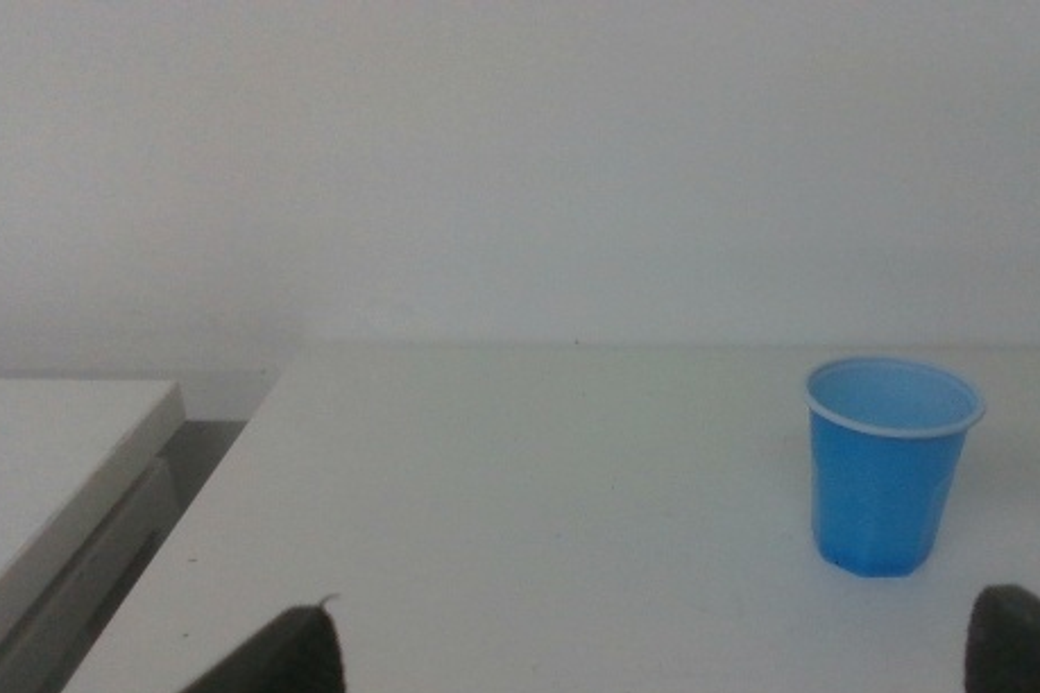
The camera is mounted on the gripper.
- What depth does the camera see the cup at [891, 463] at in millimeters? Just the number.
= 395
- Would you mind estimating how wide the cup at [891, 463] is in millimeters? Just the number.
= 56
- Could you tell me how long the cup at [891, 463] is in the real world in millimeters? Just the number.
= 94
